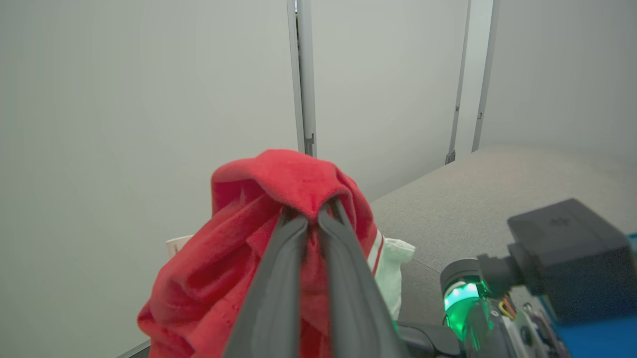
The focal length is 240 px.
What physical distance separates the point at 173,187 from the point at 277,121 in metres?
0.323

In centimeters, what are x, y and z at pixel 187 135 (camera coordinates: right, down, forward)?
(-30.9, -8.3, 56.7)

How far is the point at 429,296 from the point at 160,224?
60.1 centimetres

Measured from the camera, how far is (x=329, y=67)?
78.3cm

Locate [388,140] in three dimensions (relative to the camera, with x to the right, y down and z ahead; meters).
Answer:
(0.307, -0.136, 1.093)

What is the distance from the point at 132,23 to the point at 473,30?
4.885 feet

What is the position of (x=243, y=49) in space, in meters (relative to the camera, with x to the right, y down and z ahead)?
(-0.189, -0.301, 0.600)

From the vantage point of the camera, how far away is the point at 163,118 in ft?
1.735

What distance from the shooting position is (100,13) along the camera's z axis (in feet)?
1.375

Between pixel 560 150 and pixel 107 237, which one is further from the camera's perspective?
pixel 560 150

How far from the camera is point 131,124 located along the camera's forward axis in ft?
1.620

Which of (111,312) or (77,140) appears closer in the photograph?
(77,140)

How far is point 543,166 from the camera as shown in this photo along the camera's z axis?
772 mm

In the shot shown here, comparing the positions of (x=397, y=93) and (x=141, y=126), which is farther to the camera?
(x=397, y=93)

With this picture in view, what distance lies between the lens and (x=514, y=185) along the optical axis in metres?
0.656

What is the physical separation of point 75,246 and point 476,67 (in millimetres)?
1739

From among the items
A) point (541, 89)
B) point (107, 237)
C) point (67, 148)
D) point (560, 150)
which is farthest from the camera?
point (541, 89)

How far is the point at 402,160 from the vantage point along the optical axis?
1217mm

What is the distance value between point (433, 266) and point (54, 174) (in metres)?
0.724

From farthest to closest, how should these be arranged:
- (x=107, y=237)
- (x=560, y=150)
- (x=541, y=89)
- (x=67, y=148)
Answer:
(x=541, y=89), (x=560, y=150), (x=107, y=237), (x=67, y=148)

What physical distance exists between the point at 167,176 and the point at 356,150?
2.151ft

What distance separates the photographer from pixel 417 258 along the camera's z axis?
1.527 feet

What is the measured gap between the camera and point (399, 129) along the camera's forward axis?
1.127 metres
